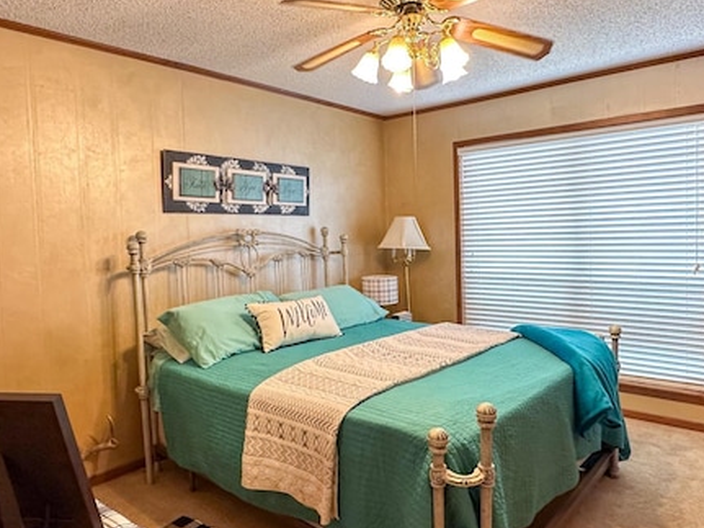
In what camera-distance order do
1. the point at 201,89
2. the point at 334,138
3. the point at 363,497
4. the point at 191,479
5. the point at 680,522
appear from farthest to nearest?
the point at 334,138
the point at 201,89
the point at 191,479
the point at 680,522
the point at 363,497

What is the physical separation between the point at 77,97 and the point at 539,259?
11.0ft

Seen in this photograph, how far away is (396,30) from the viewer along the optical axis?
2.37 meters

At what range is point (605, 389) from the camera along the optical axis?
251cm

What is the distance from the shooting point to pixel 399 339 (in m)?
3.06

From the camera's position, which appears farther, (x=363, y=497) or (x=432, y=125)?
(x=432, y=125)

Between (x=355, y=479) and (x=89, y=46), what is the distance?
2.74 metres

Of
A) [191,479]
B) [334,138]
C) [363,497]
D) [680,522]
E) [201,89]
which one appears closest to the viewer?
[363,497]

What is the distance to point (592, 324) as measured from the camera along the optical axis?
3.81 m

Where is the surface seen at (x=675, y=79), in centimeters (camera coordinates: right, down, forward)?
(214, -122, 328)

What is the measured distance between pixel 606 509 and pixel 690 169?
2.22m

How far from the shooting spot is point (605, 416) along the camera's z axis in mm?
2412

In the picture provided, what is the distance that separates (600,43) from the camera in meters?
3.02

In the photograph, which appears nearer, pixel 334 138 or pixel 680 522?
pixel 680 522

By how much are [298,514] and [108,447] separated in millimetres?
1542

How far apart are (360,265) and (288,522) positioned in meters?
2.67

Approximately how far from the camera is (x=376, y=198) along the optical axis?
4.89 meters

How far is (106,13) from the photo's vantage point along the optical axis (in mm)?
2591

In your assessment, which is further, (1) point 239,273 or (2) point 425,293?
(2) point 425,293

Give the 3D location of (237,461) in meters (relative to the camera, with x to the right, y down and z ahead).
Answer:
(-0.51, 0.88, 2.33)

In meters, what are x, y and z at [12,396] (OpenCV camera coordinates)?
(-0.61, 0.24, 0.96)

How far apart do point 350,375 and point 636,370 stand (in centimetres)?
242

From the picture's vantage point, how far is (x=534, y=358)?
8.39ft
